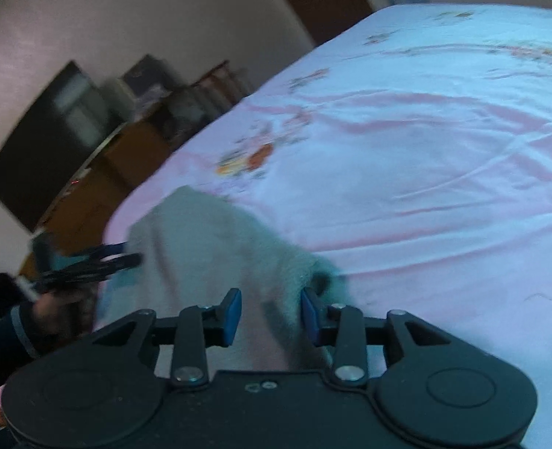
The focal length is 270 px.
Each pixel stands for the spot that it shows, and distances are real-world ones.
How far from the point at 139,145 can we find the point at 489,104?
1.680 metres

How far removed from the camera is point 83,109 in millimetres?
1374

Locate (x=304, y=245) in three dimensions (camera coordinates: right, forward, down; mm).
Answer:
(24, 235, 18)

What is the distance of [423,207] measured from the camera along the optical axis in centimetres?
19.4

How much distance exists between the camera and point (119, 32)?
1.427 m

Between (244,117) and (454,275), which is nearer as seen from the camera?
(454,275)

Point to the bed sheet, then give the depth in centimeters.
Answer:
(424, 164), 22.4 centimeters

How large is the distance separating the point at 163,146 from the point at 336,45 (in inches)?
47.59

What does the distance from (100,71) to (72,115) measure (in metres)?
0.446

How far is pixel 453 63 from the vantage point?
12.08 inches

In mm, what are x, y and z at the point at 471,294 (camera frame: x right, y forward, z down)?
(120, 132, 42)

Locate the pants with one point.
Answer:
(211,253)

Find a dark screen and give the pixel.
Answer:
(45,136)

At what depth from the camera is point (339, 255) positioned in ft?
0.673

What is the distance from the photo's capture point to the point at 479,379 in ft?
0.145

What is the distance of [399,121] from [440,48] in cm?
28.1

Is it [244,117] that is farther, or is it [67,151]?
[67,151]

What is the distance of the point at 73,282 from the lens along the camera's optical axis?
1.038ft

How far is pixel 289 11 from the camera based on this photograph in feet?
6.005

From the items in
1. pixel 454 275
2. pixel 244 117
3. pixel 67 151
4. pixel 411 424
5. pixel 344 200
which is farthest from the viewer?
pixel 67 151
